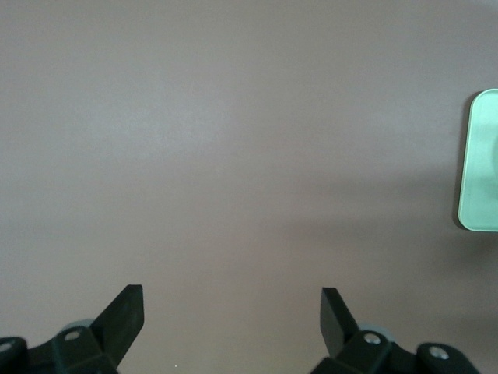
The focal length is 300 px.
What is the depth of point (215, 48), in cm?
56.2
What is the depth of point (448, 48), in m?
0.55
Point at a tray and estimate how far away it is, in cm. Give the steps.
Location: (478, 167)
Edges: (477, 94), (477, 231)
Apparent size = 231 - 94 = 137 px
Physical size ~ 26.0 cm
Distance = focal length * physical size / apparent size = 300 * 26.0 / 137 = 56.9 cm
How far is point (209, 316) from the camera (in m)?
0.63
